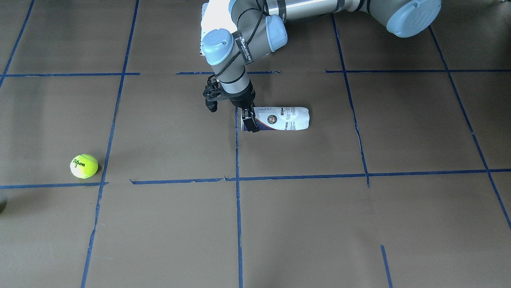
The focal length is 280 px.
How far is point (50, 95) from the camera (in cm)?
92.3
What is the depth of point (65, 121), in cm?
88.3
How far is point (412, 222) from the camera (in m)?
0.806
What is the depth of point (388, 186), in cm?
84.7
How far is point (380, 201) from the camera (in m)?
0.821
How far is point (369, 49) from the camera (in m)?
1.066
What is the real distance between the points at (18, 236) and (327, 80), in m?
1.055
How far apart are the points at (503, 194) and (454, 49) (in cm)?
57.6
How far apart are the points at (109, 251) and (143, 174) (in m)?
0.222
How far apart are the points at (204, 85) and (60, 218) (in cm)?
58.4
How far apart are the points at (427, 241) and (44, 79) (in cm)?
132.2
